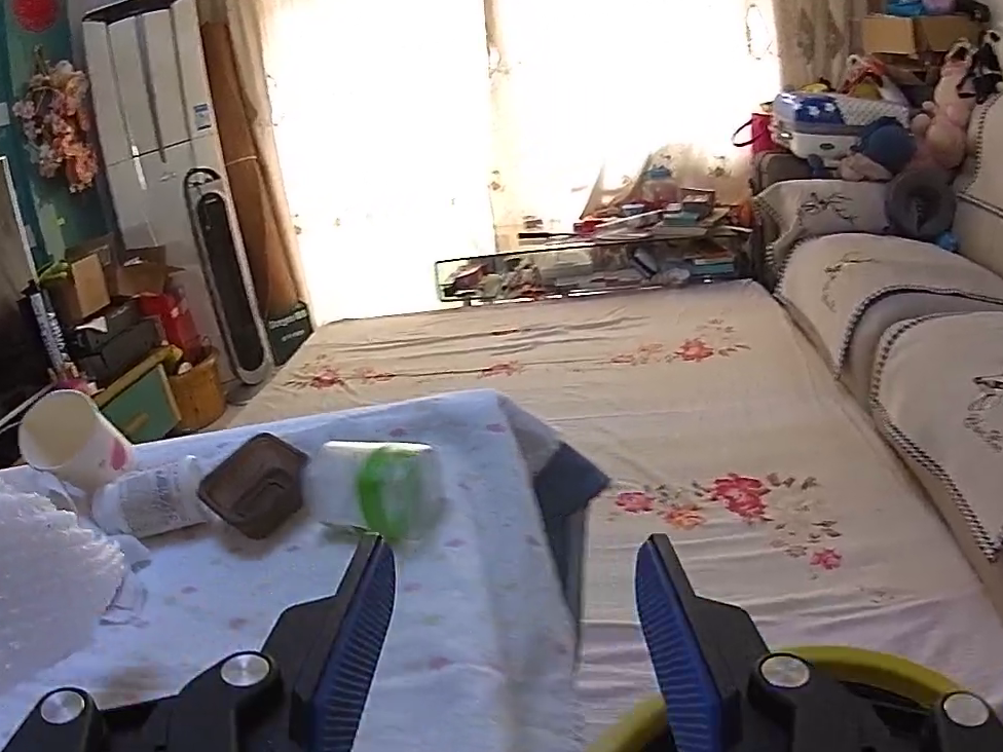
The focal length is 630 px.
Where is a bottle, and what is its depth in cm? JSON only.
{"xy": [384, 490], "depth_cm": 34.5}
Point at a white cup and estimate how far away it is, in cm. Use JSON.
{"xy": [65, 439], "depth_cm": 37.0}
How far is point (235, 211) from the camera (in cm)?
250.5
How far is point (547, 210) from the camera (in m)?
2.757
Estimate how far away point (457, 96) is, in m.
2.544
